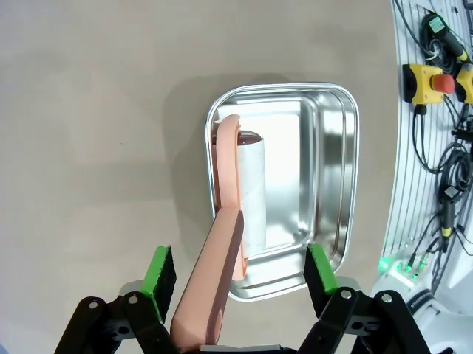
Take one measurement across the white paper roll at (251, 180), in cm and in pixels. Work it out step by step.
Actual size ≈ 10.4 cm
Opposite edges: (250, 131), (254, 254)
Size in the image = √((254 − 250)² + (254 − 131)²) = 123 px
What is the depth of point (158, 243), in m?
0.250
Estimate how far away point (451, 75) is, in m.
0.467
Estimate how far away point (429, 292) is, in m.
0.484
